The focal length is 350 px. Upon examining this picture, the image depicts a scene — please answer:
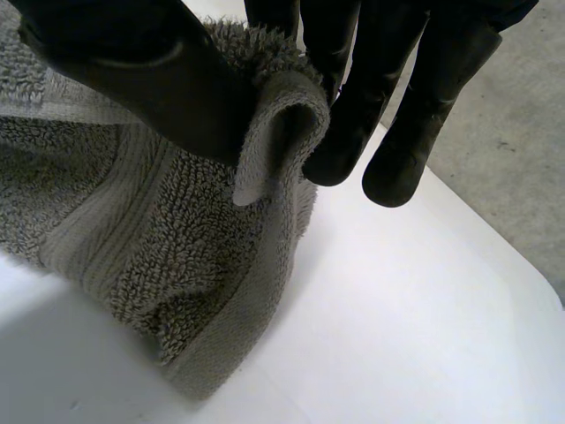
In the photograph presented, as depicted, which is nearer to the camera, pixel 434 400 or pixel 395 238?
pixel 434 400

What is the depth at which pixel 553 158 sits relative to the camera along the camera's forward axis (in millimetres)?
531

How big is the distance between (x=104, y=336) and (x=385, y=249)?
24.5 centimetres

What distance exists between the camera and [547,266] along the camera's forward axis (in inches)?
23.09

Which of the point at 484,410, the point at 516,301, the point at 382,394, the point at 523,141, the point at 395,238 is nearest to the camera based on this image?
the point at 382,394

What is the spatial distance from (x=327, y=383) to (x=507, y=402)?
18.8 cm

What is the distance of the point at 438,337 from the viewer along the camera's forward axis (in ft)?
0.907

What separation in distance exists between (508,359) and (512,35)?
0.453 metres

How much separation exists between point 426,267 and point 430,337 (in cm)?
9.0

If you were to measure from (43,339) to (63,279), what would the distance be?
23mm

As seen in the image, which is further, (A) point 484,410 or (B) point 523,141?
(B) point 523,141

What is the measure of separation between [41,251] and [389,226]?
0.306 meters

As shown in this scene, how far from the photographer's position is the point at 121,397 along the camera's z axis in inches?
5.25

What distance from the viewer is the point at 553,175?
1.768 ft

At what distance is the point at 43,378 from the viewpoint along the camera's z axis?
0.124 meters

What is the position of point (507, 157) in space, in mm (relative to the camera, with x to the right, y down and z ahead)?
(370, -83, 560)

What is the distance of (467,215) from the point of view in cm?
55.8

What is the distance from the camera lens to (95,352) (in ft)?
0.454

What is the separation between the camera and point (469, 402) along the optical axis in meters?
0.247

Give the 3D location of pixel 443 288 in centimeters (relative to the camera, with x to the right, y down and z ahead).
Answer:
(15.9, 7.7, 33.6)

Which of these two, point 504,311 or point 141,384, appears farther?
point 504,311

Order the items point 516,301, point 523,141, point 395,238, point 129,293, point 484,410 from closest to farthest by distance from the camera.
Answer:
point 129,293 → point 484,410 → point 395,238 → point 516,301 → point 523,141

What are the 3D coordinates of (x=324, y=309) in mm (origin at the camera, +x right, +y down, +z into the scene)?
(29, 65, 225)
